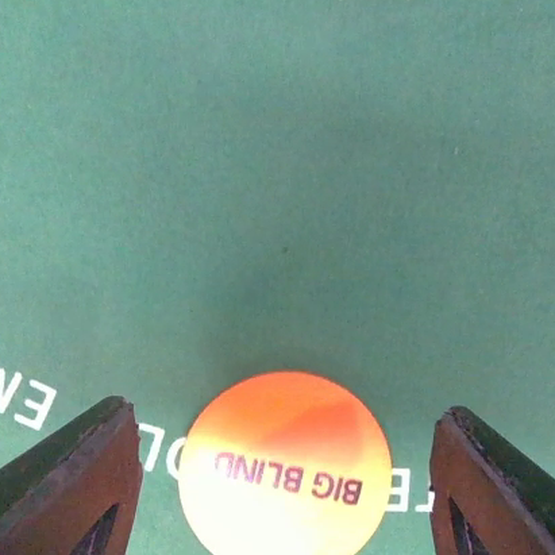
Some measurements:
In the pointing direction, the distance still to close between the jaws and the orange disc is 1.6 centimetres.
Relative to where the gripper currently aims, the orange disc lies 0.1 centimetres to the left and 2.6 centimetres down.
